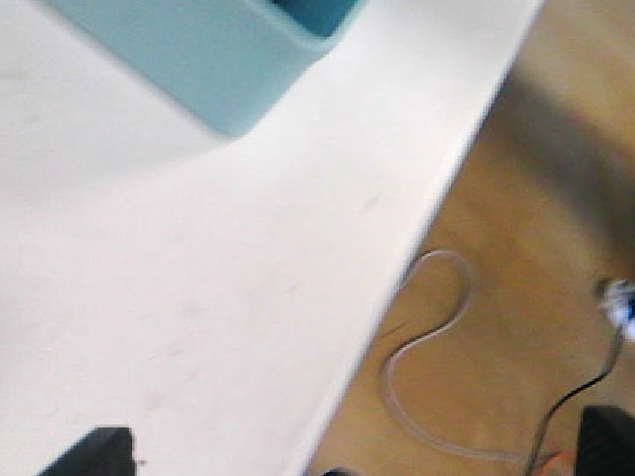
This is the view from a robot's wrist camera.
Operator: Depth check: which is nearer the camera, pixel (207, 354) or pixel (313, 207)?
[A] pixel (313, 207)
[B] pixel (207, 354)
Robot: B
Operator: Depth check: which is nearer the camera, pixel (321, 194) or pixel (109, 208)?
[A] pixel (321, 194)
[B] pixel (109, 208)
Robot: B
Operator: Depth check: which is nearer the camera, pixel (591, 213) or pixel (260, 417)?
[A] pixel (591, 213)
[B] pixel (260, 417)
Robot: B
Operator: Is pixel (131, 0) more than 0.2 meters from where the picture was taken?
[A] No
[B] Yes
Robot: B
Operator: If I drew a straight line from pixel (109, 208) to pixel (591, 213), how long would it be?
[A] 0.924 meters
[B] 1.334 meters
Robot: B
